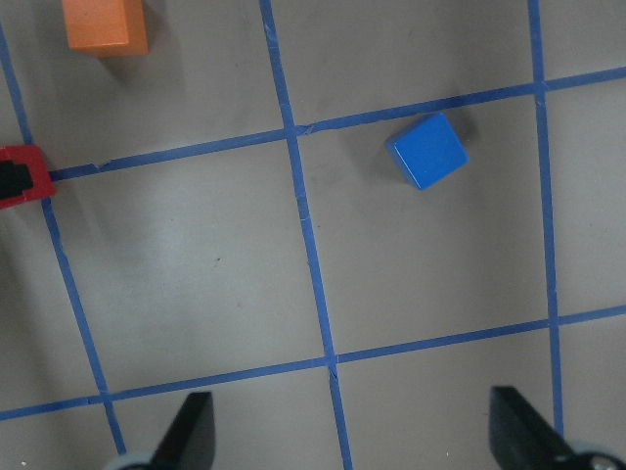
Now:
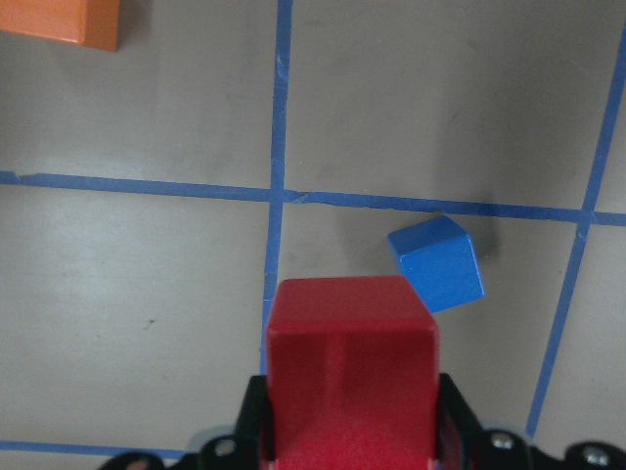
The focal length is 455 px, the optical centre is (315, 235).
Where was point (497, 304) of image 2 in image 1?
[488, 177]
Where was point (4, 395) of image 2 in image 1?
[117, 349]
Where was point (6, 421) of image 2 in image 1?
[122, 372]
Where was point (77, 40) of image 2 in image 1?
[124, 42]
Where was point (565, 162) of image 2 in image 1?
[508, 46]
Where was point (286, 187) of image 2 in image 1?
[295, 124]
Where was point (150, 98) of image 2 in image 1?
[180, 81]
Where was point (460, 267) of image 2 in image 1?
[442, 141]
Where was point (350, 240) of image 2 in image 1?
[356, 153]
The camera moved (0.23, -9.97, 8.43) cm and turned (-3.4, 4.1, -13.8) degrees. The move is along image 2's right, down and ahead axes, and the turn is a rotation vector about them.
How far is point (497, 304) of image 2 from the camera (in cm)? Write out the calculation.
Match in image 1: (488, 177)
Lens distortion: small
Corrected for the turn = (488, 177) rotated by (3.4, -4.1, 13.8) degrees = (465, 190)
Disparity in y = 190 - 304 = -114 px
Pixels from centre = 190 - 235 = -45 px
Depth = (focal length · move down - pixels from centre · move ahead) / disparity = (455 · (-9.97) - (-45) · 8.43) / (-114) = (-4536.35 - (-379.35)) / (-114) = -4157 / (-114) = 36.5 cm
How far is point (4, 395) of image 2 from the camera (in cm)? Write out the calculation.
Match in image 1: (117, 349)
Lens distortion: small
Corrected for the turn = (117, 349) rotated by (3.4, -4.1, 13.8) degrees = (60, 269)
Disparity in y = 269 - 395 = -126 px
Pixels from centre = 269 - 235 = 34 px
Depth = (focal length · move down - pixels from centre · move ahead) / disparity = (455 · (-9.97) - 34 · 8.43) / (-126) = (-4536.35 - 286.62) / (-126) = -4822.97 / (-126) = 38.3 cm
